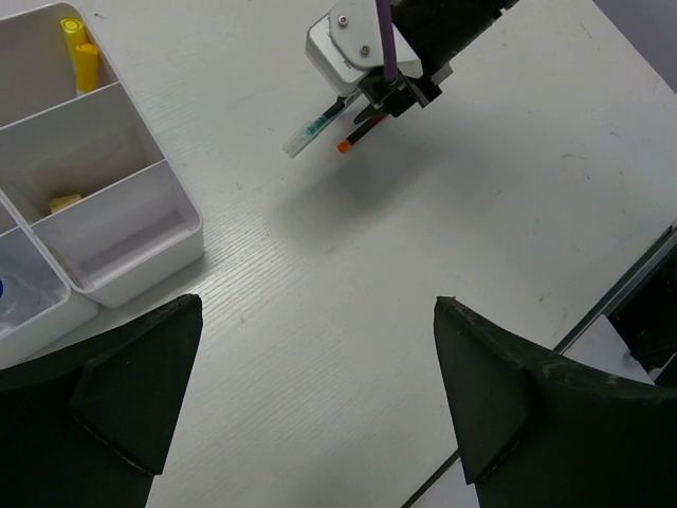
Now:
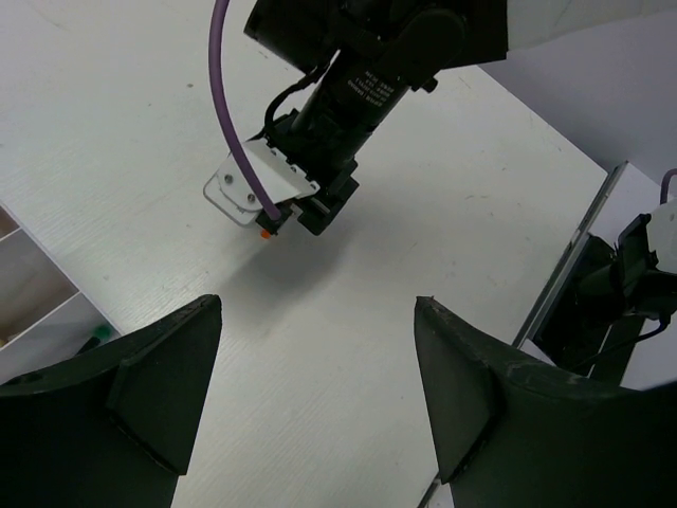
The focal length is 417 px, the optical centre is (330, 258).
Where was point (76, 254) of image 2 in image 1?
[159, 136]
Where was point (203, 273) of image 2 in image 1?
[278, 179]
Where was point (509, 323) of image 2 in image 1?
[585, 295]
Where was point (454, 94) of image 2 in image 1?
[572, 41]
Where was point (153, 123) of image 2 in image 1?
[251, 20]
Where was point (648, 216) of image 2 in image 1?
out of view
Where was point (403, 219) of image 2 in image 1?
[491, 165]
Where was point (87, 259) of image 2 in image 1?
[168, 143]
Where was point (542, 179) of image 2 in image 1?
[654, 151]
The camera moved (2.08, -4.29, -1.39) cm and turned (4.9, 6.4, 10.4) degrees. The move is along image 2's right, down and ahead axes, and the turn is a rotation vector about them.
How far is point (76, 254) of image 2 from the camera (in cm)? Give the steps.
In image 1: (159, 136)
Lens distortion: small
Without the rotation = (159, 136) rotated by (-4.9, -6.4, -10.4) degrees = (89, 206)
Parallax in y = 206 - 254 = -48 px
Pixels from centre = 206 - 258 = -52 px
Depth = (focal length * move down - pixels from centre * move ahead) / parallax = (417 * (-4.29) - (-52) * (-1.39)) / (-48) = (-1788.93 - 72.28) / (-48) = -1861.21 / (-48) = 38.8 cm
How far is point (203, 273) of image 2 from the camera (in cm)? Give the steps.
In image 1: (278, 179)
Lens distortion: small
Without the rotation = (278, 179) rotated by (-4.9, -6.4, -10.4) degrees = (220, 229)
Parallax in y = 229 - 273 = -44 px
Pixels from centre = 229 - 258 = -29 px
Depth = (focal length * move down - pixels from centre * move ahead) / parallax = (417 * (-4.29) - (-29) * (-1.39)) / (-44) = (-1788.93 - 40.31) / (-44) = -1829.24 / (-44) = 41.6 cm
